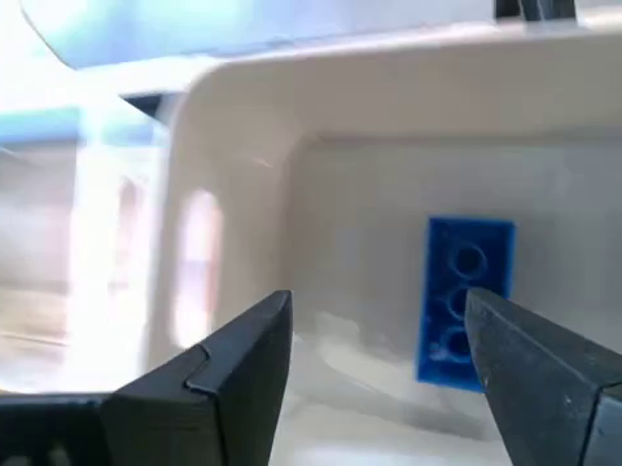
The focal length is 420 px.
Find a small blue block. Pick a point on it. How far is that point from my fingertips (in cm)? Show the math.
Where the fingertips would meet: pixel (384, 306), depth ≈ 10.9 cm
Small blue block: pixel (469, 241), depth ≈ 16.4 cm
Forward = object depth - fingertip depth = 16.4 - 10.9 = 5.5 cm
Right of the fingertips ≈ 3.8 cm
Down from the fingertips ≈ -1.6 cm
Total distance = √(forward² + right² + down²) = √(5.5² + 3.8² + (-1.6)²) = 6.9 cm
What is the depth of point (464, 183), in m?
0.19
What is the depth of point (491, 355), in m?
0.09
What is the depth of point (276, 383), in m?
0.09
